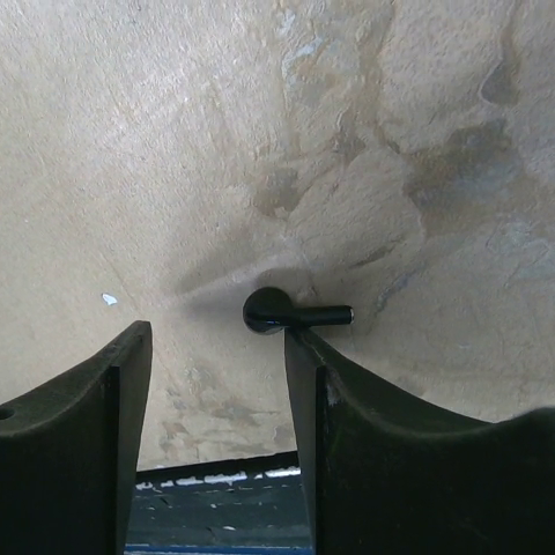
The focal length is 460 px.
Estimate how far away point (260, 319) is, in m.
0.147
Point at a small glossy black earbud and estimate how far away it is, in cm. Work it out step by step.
Pixel: (269, 311)
Opposite edges: (243, 310), (352, 310)
Span in pixels = 352 - 243 = 109 px
True span ~ 3.4 cm
Depth = focal length * true span / span in pixels = 460 * 3.4 / 109 = 14.3 cm
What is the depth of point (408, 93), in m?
0.099
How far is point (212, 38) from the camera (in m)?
0.106
